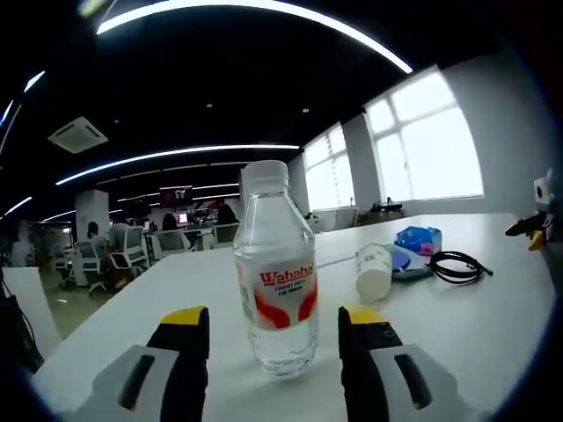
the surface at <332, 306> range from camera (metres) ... 0.263
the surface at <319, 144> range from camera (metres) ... 4.141
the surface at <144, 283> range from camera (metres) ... 0.423
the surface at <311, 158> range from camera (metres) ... 4.538
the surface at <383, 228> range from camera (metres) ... 1.051
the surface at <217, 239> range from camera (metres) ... 2.547
